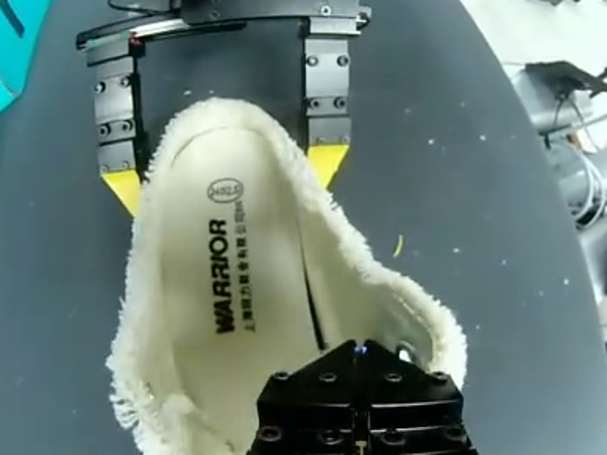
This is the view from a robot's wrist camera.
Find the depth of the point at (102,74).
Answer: Approx. 117 millimeters
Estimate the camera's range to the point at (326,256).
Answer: Approx. 124 millimeters
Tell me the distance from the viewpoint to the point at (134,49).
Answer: Approx. 121 millimeters
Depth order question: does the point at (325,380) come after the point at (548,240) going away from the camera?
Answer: No
